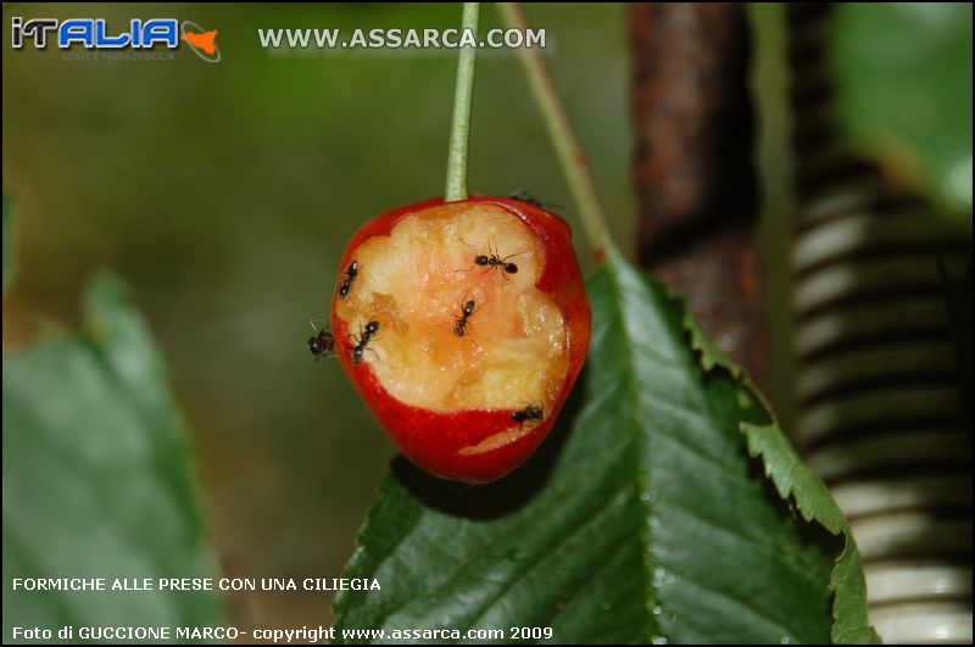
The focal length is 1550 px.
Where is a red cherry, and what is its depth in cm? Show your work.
Location: (456, 341)
Edges: (453, 202), (473, 480)
Size in the image = sqrt((473 - 453)^2 + (480 - 202)^2) = 279 px
Real size: about 2.3 cm
Distance = focal length * real size / size in the image = 1550 * 2.3 / 279 = 12.8 cm
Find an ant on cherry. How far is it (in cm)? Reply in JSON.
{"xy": [492, 260], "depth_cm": 12.7}
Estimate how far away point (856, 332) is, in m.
0.156
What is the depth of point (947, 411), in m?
0.149
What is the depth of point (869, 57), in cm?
9.7
